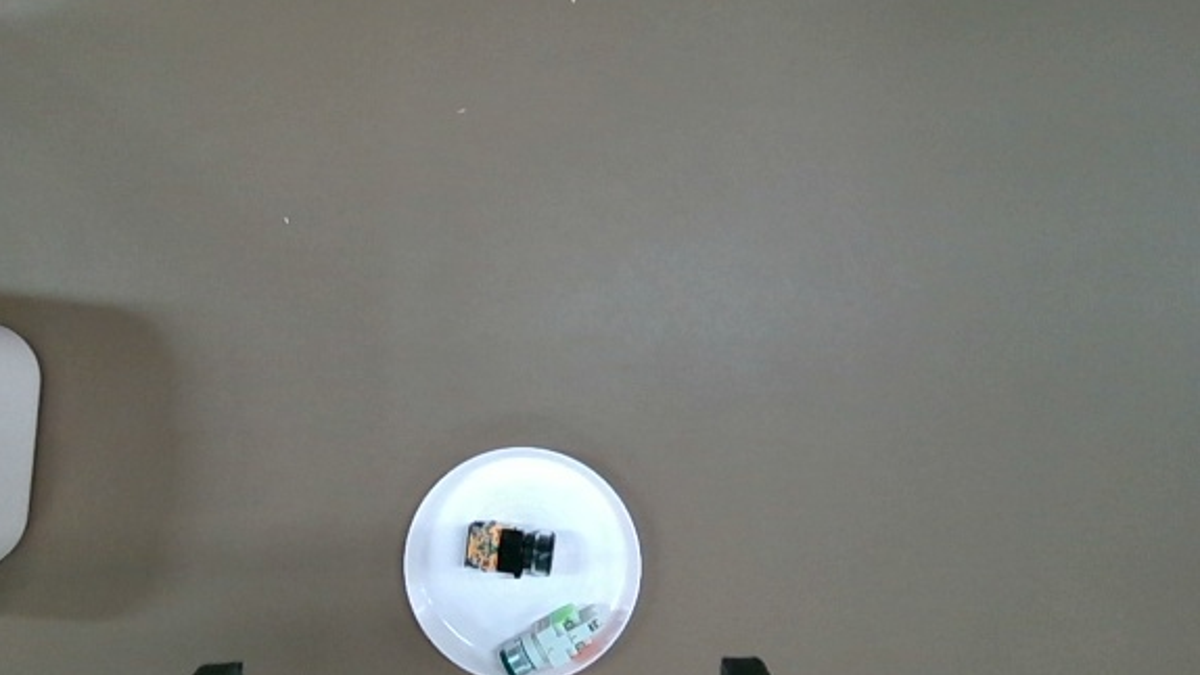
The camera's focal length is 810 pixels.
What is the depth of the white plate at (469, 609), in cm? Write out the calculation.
Actual size: about 18.5 cm
Edges: (404, 566), (640, 566)
Size in pixels = 640 - 404 = 236 px
Distance = focal length * actual size / size in pixels = 810 * 18.5 / 236 = 63.5 cm
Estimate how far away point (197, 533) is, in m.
0.651
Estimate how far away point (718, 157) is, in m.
0.647
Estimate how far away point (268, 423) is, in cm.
65.2
